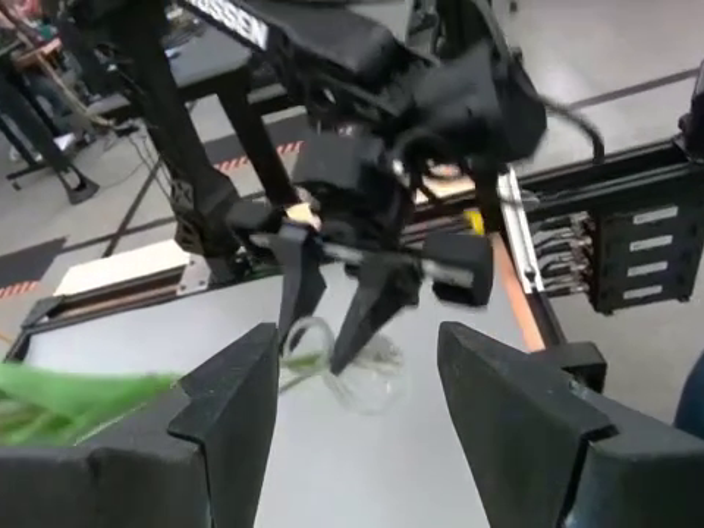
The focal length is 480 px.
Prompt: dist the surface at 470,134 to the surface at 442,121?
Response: Roughly 2.0 centimetres.

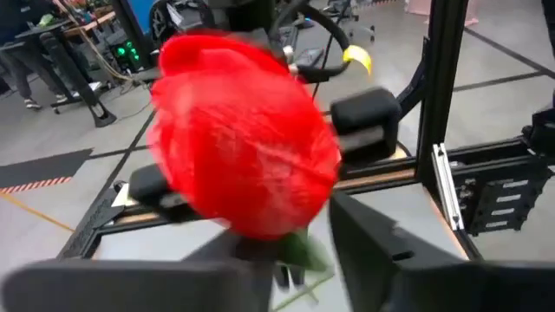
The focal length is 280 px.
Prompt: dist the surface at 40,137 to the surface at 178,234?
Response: Roughly 389.0 centimetres.

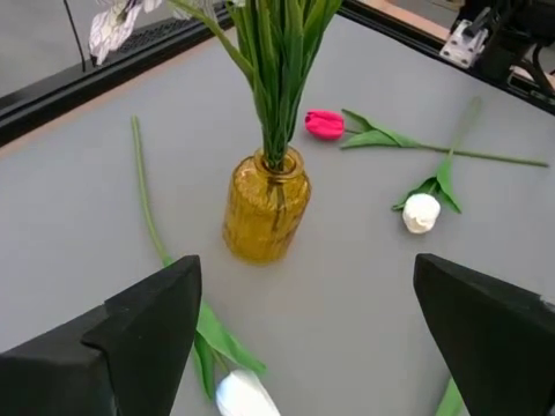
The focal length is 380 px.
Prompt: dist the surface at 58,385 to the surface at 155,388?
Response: Roughly 3.2 centimetres.

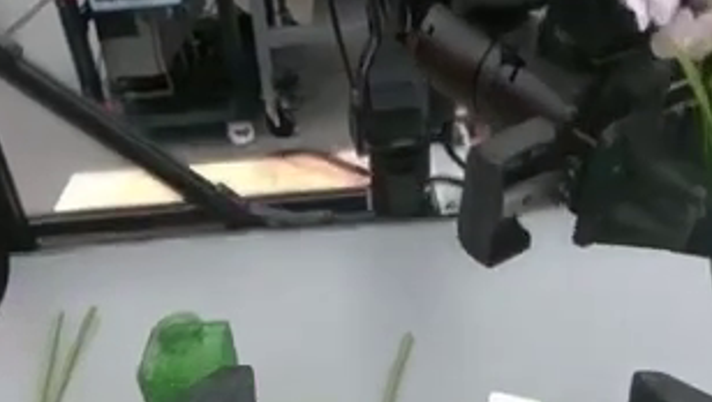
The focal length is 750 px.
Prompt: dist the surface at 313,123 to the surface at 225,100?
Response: Roughly 39.5 centimetres.

